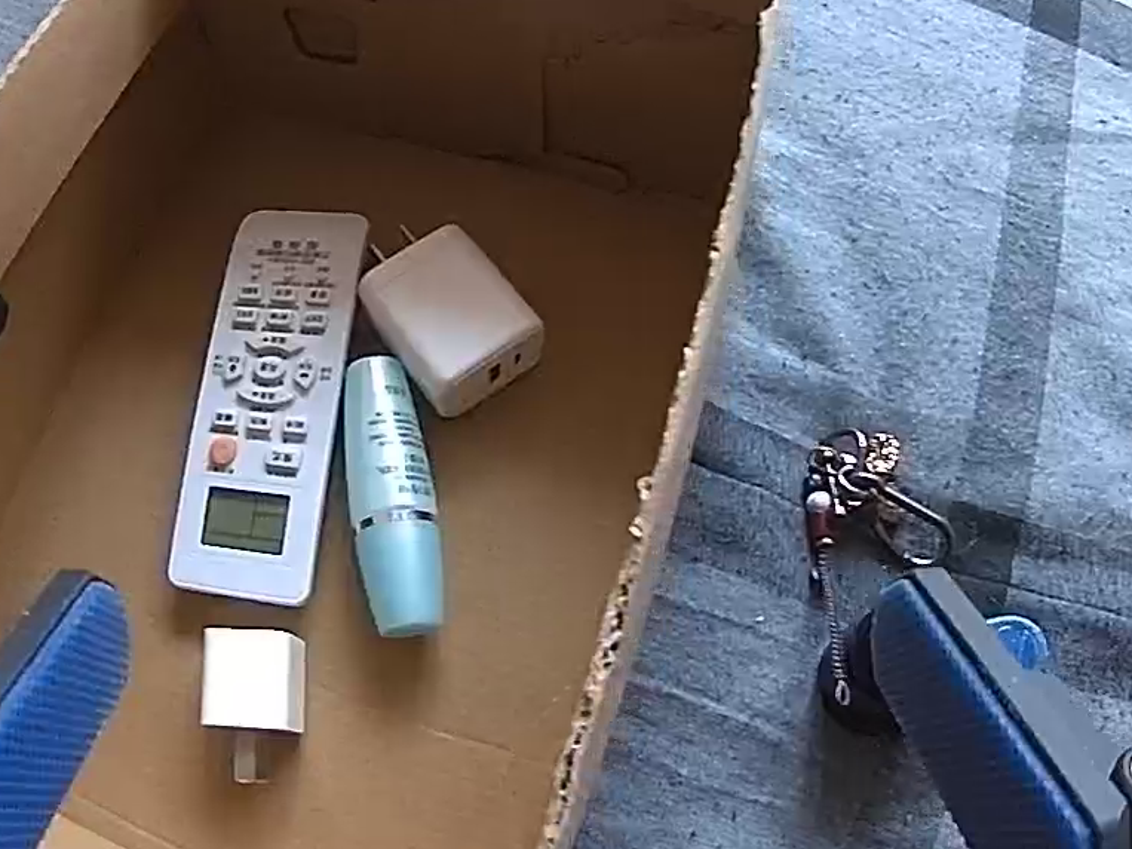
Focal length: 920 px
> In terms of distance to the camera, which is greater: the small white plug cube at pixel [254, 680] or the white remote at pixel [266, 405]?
white remote
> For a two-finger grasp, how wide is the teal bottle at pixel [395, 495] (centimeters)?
2.6
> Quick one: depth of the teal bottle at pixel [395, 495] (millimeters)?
261
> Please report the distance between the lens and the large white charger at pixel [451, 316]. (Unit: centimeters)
28.6
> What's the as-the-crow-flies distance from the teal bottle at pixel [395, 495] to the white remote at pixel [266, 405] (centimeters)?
5.4
